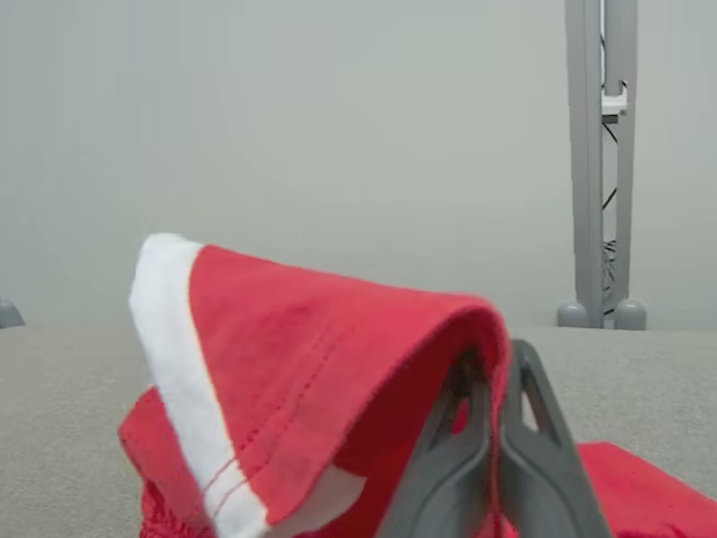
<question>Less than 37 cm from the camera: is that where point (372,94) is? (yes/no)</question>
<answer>no</answer>
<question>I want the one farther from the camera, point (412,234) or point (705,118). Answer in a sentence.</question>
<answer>I'd go with point (412,234).</answer>
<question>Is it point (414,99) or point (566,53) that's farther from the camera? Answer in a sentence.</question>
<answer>That would be point (414,99).</answer>
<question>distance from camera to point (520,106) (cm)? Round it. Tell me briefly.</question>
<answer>Looks like 62 cm.</answer>
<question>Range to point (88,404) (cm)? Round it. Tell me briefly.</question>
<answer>Somewhere near 44 cm.</answer>
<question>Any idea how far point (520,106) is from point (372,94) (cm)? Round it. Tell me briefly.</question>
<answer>About 17 cm, straight-line.</answer>
